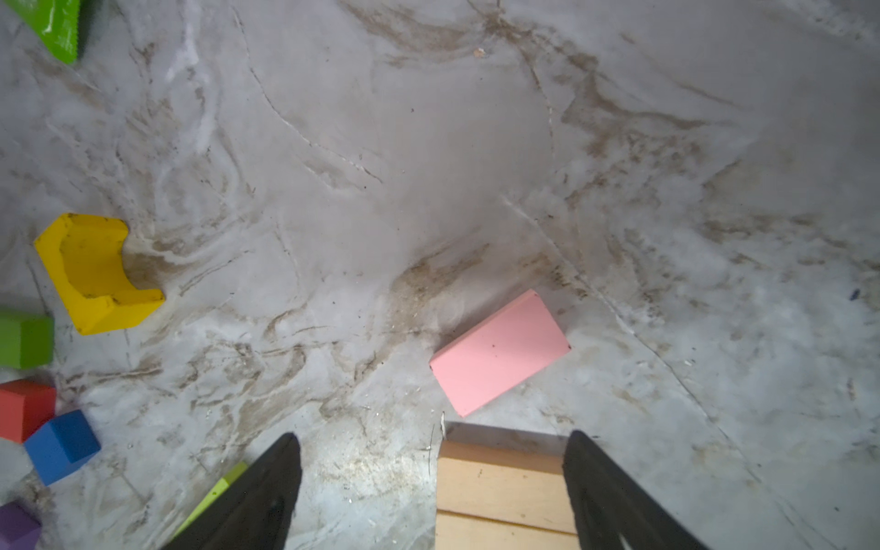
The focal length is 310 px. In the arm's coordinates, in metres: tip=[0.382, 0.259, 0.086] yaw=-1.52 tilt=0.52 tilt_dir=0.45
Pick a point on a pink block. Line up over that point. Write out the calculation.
Pink block: pixel (518, 340)
Spot straight below the gripper: (453, 386)
Error right in the picture: about 0.029 m
Error up in the picture: about 0.021 m
Picture right, in the arm's axes = (cos(yaw), sin(yaw)) = (cos(-1.52), sin(-1.52)) = (0.051, -0.999)
Picture up, in the arm's axes = (-sin(yaw), cos(yaw)) = (0.999, 0.051)
Move = error right * picture right + error up * picture up = 0.029 * (0.051, -0.999) + 0.021 * (0.999, 0.051) = (0.022, -0.028) m
New position = tip + move = (0.382, 0.259) + (0.022, -0.028) = (0.404, 0.231) m
Distance to move = sqrt(0.022^2 + (-0.028)^2) = 0.036 m
Lined up before moving (within 0.02 m)? 0.036 >= 0.02, so no
